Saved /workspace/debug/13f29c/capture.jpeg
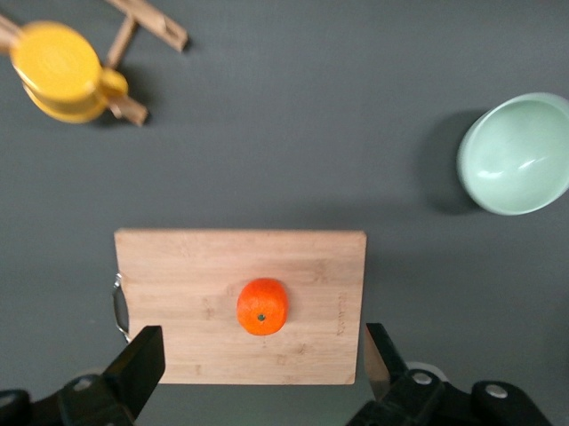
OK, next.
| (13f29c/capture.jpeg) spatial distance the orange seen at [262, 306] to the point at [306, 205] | 14 cm |
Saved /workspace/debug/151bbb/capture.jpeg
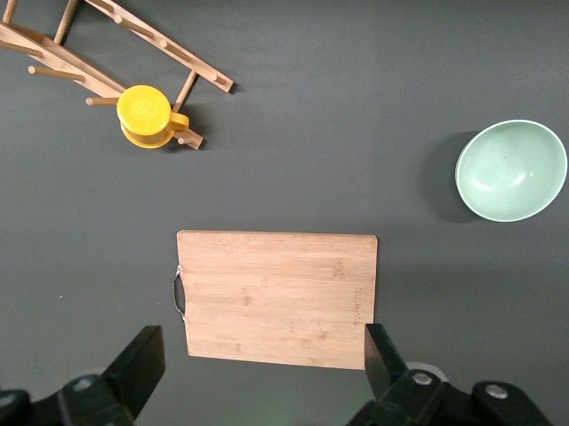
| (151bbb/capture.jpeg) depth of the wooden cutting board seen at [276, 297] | 58 cm |
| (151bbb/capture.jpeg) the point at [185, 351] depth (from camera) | 64 cm |
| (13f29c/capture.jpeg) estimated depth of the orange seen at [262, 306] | 42 cm |
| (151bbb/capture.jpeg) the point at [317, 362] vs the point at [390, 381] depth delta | 48 cm |
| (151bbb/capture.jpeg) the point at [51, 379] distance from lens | 71 cm |
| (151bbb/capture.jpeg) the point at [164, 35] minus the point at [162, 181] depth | -10 cm |
